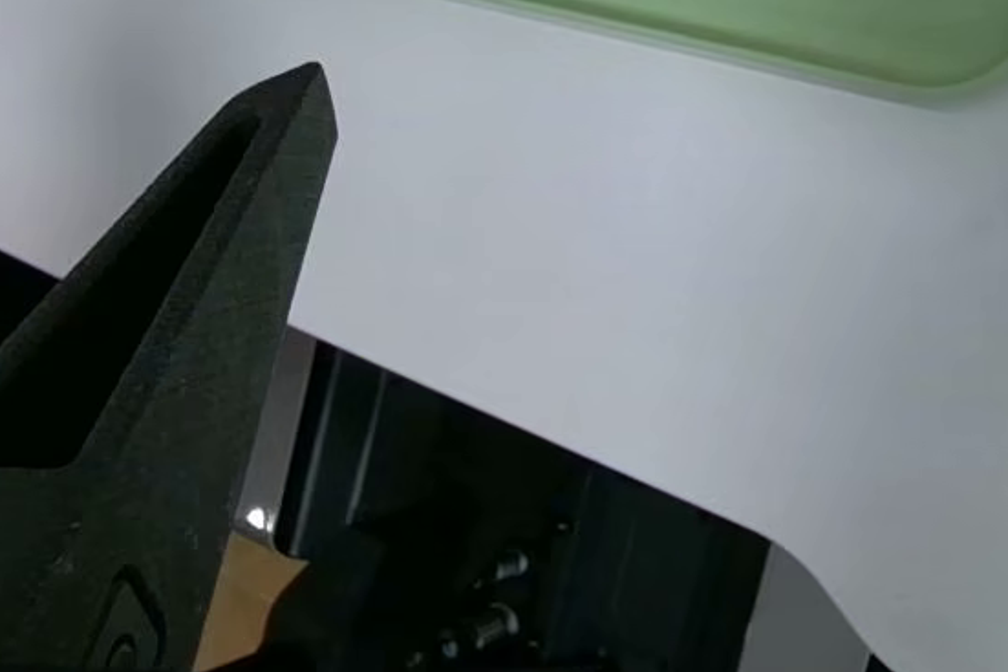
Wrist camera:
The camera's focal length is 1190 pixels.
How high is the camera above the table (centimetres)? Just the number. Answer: 34.2
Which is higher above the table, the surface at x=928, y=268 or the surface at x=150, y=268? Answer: surface at x=150, y=268
